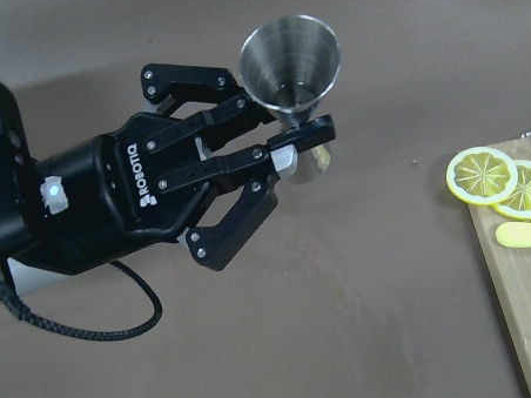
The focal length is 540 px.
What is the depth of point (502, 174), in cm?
48.1
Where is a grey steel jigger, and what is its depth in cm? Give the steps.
Location: (290, 60)
Opposite edges: (258, 103), (323, 22)
Size in pixels = √((323 - 258)² + (103 - 22)²) = 104 px
Actual size ≈ 5.4 cm
Depth = focal length · actual size / size in pixels = 540 · 5.4 / 104 = 28.0 cm
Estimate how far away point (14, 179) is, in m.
0.270
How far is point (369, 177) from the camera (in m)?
0.527
